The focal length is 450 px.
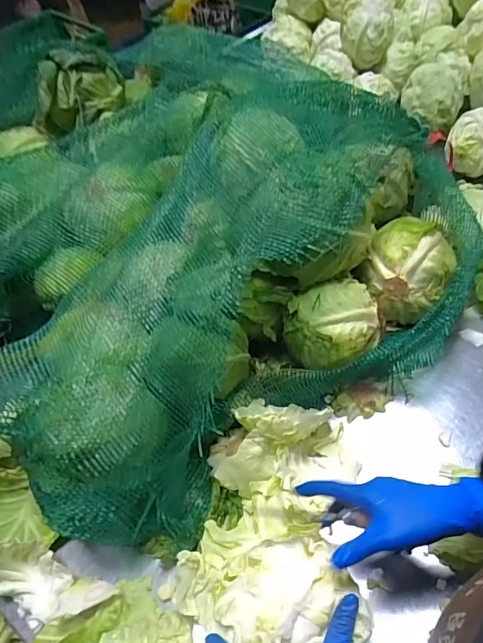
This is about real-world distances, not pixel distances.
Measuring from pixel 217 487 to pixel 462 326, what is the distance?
16.95 inches

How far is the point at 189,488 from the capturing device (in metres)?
0.536

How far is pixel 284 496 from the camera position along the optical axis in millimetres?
466

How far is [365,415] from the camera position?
580 mm

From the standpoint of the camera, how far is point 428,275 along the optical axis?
579mm

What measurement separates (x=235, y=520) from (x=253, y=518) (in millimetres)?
23

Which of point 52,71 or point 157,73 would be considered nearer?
point 52,71

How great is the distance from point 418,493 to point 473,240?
39.7 cm

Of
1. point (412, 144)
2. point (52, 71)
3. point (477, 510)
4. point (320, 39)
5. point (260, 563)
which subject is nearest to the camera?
point (477, 510)

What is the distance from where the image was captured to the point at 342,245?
53.3cm

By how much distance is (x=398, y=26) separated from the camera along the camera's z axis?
48.17 inches

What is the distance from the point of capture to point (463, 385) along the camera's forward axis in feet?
1.912

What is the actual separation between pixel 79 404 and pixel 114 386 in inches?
1.58

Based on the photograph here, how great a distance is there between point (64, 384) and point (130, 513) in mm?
157

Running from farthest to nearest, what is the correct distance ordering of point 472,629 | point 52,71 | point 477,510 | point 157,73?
point 157,73 > point 52,71 > point 477,510 > point 472,629

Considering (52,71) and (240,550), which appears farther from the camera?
(52,71)

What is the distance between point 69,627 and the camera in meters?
0.456

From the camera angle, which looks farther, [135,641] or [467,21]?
[467,21]

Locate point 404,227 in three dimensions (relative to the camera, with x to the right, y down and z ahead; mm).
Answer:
(219, -118, 606)

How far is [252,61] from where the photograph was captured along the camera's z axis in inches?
39.48

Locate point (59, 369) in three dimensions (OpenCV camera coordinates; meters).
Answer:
(-0.196, 0.062, 0.537)

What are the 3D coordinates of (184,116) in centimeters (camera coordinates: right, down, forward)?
(-7.8, -31.0, 83.2)

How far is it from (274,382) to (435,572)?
30.2 centimetres
